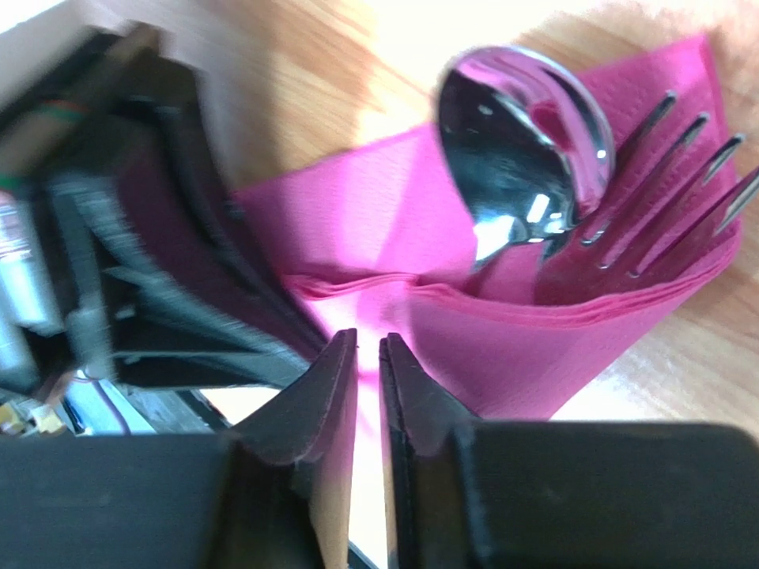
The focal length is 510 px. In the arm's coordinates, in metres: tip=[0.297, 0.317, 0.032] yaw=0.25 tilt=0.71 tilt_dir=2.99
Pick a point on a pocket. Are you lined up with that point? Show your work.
Pocket: pixel (534, 344)
Going straight down, the gripper lands at: (383, 325)
Error right in the image: about 0.047 m
Error up in the image: about 0.025 m (as if seen from straight overhead; perspective puts the point's pixel below the landing spot)
Image right, in the arm's axes = (cos(yaw), sin(yaw)) = (cos(0.25), sin(0.25)) = (0.969, 0.247)
Image up, in the arm's axes = (-sin(yaw), cos(yaw)) = (-0.247, 0.969)
Move = error right * image right + error up * image up = 0.047 * (0.969, 0.247) + 0.025 * (-0.247, 0.969) = (0.039, 0.036) m
Goal = tip + move = (0.297, 0.317) + (0.039, 0.036) = (0.336, 0.353) m
Distance to move = sqrt(0.039^2 + 0.036^2) = 0.053 m
Lined up (within 0.02 m)? 0.053 >= 0.02, so no
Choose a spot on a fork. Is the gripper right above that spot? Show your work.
Fork: pixel (676, 201)
Going straight down, the gripper lands at: (383, 325)
Error right in the image: about 0.063 m
Error up in the image: about 0.060 m
Image right, in the arm's axes = (cos(yaw), sin(yaw)) = (cos(0.25), sin(0.25)) = (0.969, 0.247)
Image up, in the arm's axes = (-sin(yaw), cos(yaw)) = (-0.247, 0.969)
Move = error right * image right + error up * image up = 0.063 * (0.969, 0.247) + 0.060 * (-0.247, 0.969) = (0.046, 0.074) m
Goal = tip + move = (0.297, 0.317) + (0.046, 0.074) = (0.343, 0.391) m
Distance to move = sqrt(0.046^2 + 0.074^2) = 0.087 m
Lined up (within 0.02 m)? 0.087 >= 0.02, so no
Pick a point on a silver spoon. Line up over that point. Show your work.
Silver spoon: pixel (522, 118)
Going straight down, the gripper lands at: (383, 325)
Error right in the image: about 0.037 m
Error up in the image: about 0.073 m
Image right, in the arm's axes = (cos(yaw), sin(yaw)) = (cos(0.25), sin(0.25)) = (0.969, 0.247)
Image up, in the arm's axes = (-sin(yaw), cos(yaw)) = (-0.247, 0.969)
Move = error right * image right + error up * image up = 0.037 * (0.969, 0.247) + 0.073 * (-0.247, 0.969) = (0.018, 0.080) m
Goal = tip + move = (0.297, 0.317) + (0.018, 0.080) = (0.315, 0.397) m
Distance to move = sqrt(0.018^2 + 0.080^2) = 0.082 m
Lined up before moving (within 0.02 m)? 0.082 >= 0.02, so no
